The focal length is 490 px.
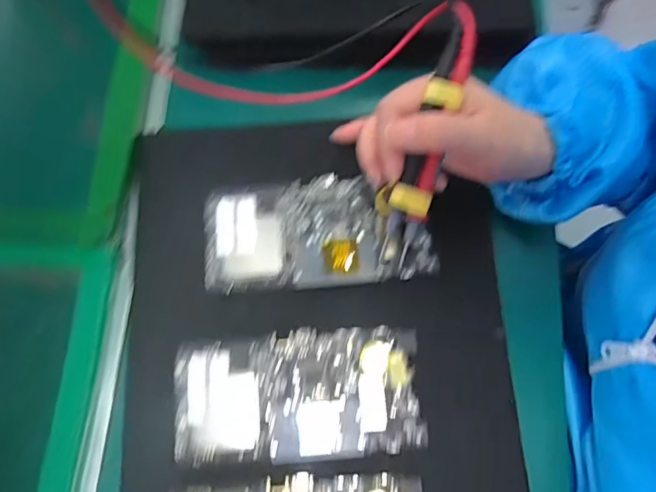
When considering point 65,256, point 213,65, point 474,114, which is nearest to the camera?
point 474,114

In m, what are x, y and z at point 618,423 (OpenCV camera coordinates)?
(0.158, 0.097, 0.270)

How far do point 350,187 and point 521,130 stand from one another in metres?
0.116

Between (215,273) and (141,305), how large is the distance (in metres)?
0.057

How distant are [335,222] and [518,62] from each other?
16.4 cm

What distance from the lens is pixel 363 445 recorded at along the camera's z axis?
302 mm

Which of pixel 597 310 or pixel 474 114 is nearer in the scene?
pixel 474 114

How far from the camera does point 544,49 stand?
0.321m

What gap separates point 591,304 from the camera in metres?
0.320

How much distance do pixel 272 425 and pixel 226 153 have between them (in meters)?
0.198

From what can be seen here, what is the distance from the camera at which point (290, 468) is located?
301 mm

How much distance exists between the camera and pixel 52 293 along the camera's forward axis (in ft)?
1.082

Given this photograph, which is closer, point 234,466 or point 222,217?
point 234,466

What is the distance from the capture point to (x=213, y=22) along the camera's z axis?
35.7cm

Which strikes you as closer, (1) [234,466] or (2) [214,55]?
(1) [234,466]

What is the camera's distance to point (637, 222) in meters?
0.305

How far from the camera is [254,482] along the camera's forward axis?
301mm

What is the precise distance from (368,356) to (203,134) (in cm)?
20.3

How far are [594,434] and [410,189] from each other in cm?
18.5

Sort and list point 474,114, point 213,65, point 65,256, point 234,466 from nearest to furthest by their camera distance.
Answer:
point 474,114 < point 234,466 < point 65,256 < point 213,65

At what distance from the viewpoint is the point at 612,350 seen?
27.5cm

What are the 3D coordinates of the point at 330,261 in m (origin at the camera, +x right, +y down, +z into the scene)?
(0.001, 0.011, 0.332)

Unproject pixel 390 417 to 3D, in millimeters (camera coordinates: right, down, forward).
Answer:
(39, 107, 307)
